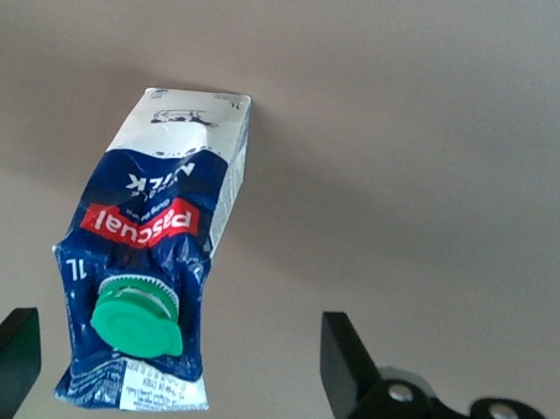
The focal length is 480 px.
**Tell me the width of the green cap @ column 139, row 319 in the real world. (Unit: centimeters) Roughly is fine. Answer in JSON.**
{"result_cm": 3}

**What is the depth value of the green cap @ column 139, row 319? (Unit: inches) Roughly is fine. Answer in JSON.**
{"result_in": 7}

